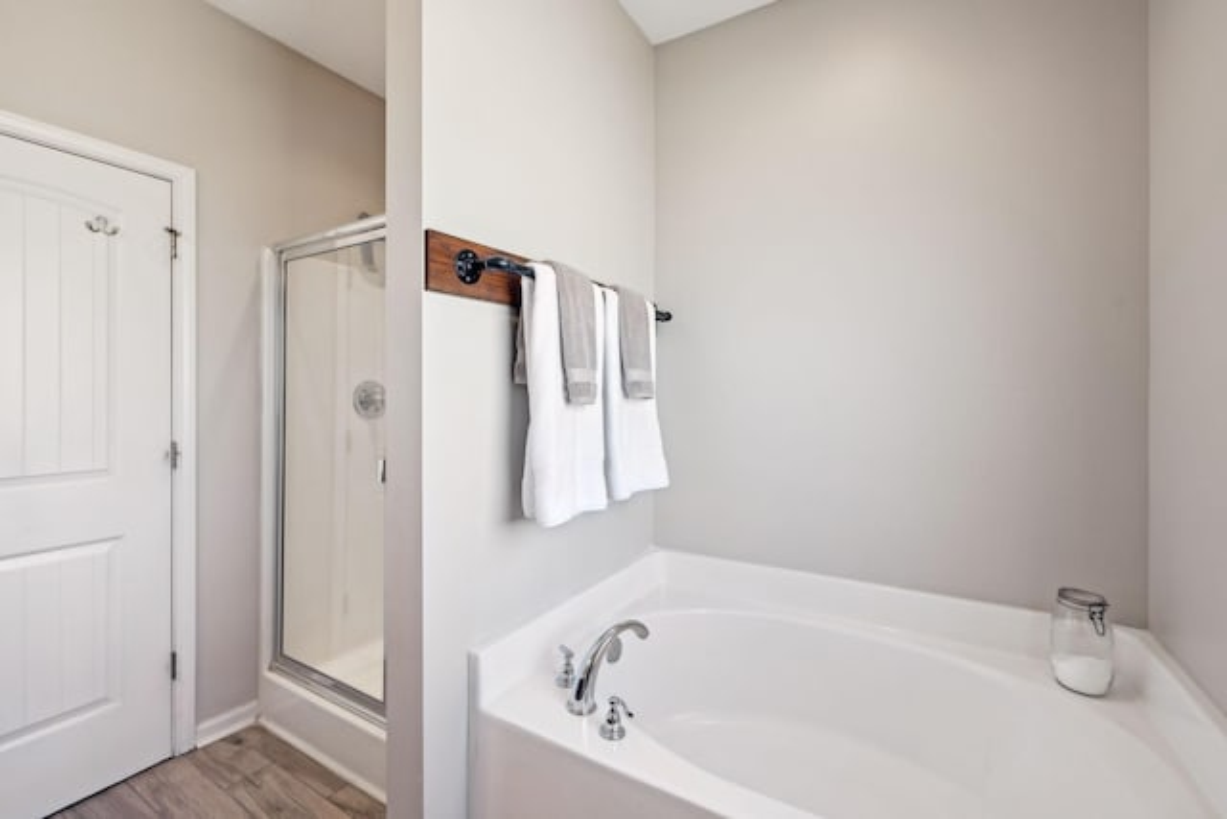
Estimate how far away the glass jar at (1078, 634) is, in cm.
129.2
